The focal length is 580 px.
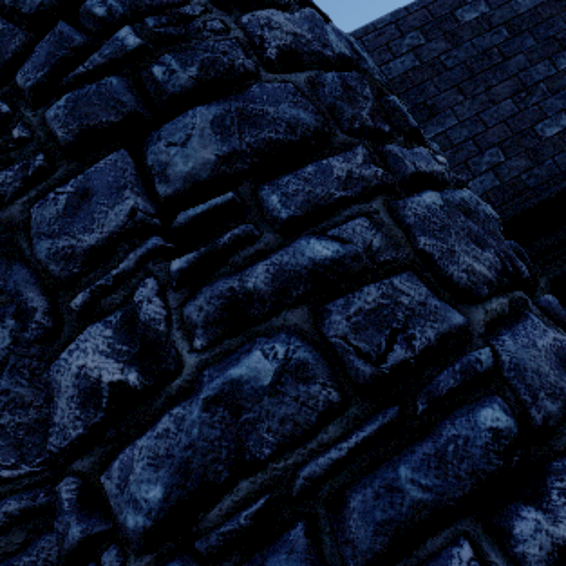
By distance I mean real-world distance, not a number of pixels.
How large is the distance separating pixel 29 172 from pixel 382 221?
1632 millimetres

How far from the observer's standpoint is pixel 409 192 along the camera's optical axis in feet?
9.64

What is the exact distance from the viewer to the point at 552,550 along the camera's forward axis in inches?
68.3

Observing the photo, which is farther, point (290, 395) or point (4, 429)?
point (4, 429)

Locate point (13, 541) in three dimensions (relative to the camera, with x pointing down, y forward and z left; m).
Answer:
(1.03, 2.36, 1.04)

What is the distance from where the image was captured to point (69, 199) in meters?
2.88

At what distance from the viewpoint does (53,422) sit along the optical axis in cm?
256

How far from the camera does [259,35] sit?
330 cm

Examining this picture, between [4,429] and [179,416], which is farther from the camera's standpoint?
[4,429]

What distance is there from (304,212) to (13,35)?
1839mm

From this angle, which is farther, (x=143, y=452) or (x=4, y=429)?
(x=4, y=429)

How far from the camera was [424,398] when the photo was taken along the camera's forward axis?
2.12 metres

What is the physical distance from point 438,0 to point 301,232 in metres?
4.70

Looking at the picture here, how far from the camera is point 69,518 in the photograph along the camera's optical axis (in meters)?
2.34

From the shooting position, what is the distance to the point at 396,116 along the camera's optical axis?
325cm

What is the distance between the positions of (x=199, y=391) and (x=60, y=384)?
0.69 metres

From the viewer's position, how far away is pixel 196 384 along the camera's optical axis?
2292 millimetres

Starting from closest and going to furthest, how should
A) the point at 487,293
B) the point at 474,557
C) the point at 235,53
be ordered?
the point at 474,557 < the point at 487,293 < the point at 235,53

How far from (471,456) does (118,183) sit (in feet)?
6.32

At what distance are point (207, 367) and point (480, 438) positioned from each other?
42.6 inches

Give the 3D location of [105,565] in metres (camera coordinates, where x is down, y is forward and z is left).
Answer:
(1.06, 2.16, 0.65)

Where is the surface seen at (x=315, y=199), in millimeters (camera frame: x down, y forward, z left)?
(-356, 2699, -166)

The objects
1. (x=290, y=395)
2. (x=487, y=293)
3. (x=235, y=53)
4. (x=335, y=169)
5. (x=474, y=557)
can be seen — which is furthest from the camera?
(x=235, y=53)
